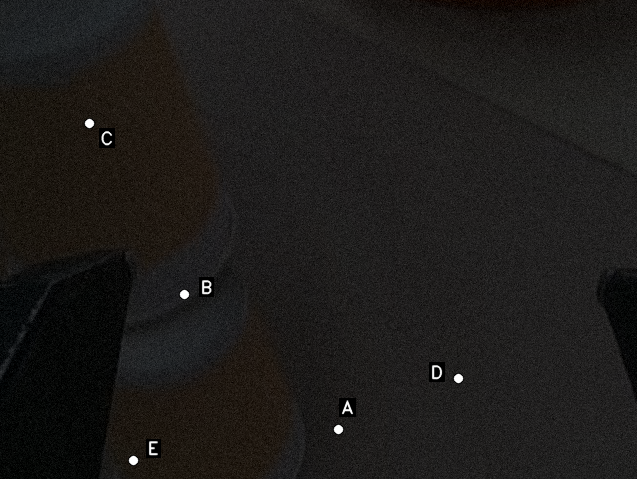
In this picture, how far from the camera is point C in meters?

0.170

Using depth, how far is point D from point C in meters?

0.178

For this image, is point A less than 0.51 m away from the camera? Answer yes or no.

yes

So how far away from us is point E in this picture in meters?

0.237

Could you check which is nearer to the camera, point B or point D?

point B

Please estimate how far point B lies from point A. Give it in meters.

0.101

